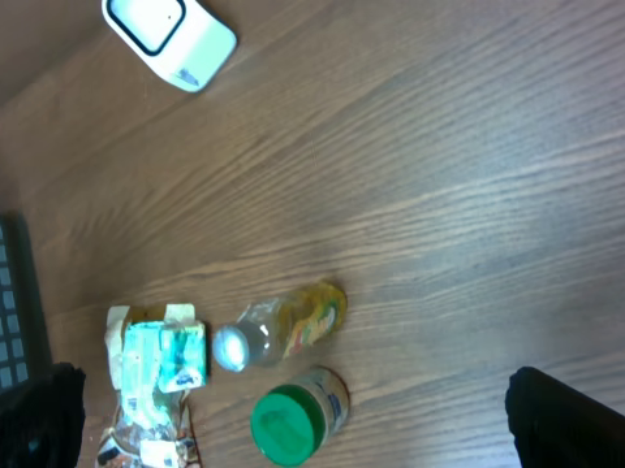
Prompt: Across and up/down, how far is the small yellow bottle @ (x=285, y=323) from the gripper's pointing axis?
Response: 17mm left / 128mm down

